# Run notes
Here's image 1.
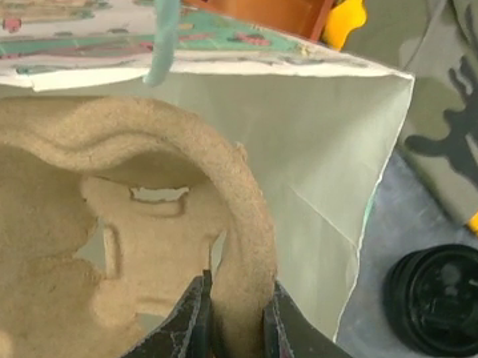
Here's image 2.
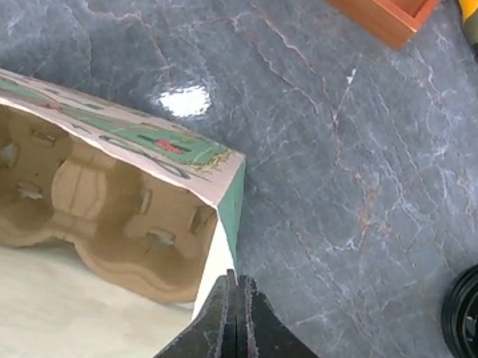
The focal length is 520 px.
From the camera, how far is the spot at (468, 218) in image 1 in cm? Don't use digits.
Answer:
Forty-five centimetres.
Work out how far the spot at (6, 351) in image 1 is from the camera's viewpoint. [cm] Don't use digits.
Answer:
Sixteen centimetres.
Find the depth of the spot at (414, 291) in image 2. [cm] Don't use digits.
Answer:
Forty centimetres.
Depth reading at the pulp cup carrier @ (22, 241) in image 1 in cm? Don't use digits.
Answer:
Sixteen centimetres.
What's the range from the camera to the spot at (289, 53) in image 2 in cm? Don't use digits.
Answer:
Forty-one centimetres.
